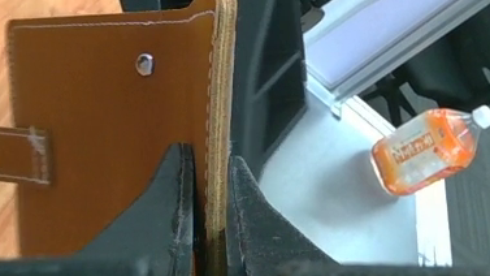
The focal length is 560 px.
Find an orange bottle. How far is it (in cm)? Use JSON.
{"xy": [426, 151], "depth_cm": 86.9}
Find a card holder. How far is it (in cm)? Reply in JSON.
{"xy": [120, 77], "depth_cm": 16.8}
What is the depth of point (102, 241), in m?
0.081
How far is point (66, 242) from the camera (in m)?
0.188
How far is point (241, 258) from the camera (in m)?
0.077
